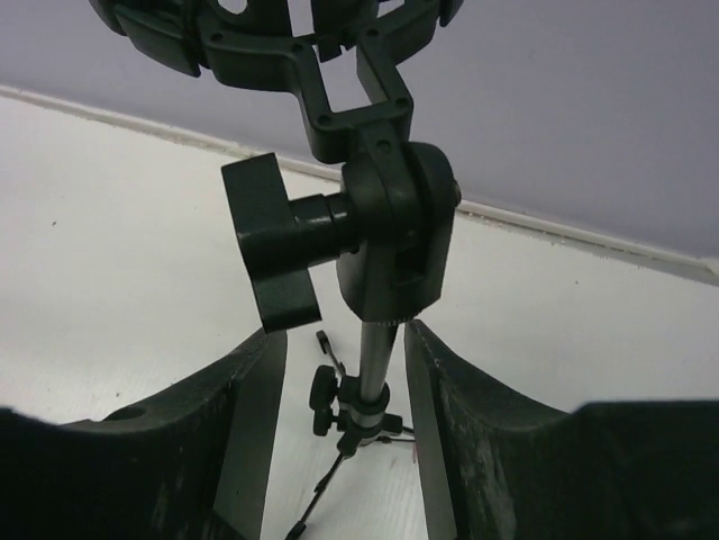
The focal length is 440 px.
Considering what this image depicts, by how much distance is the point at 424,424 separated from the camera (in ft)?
0.346

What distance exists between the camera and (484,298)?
0.404 m

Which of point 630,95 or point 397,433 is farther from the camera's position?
point 630,95

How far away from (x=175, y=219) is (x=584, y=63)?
0.378 m

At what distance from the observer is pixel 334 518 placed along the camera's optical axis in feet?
1.052

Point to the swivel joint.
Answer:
[393,231]

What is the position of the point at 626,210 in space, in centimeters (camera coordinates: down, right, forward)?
(-5.8, 24.9, 41.3)

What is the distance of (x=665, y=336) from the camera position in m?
0.391

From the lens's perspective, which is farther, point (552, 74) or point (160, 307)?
point (160, 307)

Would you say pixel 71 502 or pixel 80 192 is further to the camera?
pixel 80 192

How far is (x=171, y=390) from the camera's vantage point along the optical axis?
90mm

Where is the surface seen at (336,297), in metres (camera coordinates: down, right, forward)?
(0.023, -0.024, 0.401)

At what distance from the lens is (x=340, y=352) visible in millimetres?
378

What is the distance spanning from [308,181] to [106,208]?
205 millimetres

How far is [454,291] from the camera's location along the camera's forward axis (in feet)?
1.336

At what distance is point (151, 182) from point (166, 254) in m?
0.092

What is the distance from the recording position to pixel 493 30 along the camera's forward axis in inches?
12.02

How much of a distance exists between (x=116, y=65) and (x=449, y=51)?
339 mm
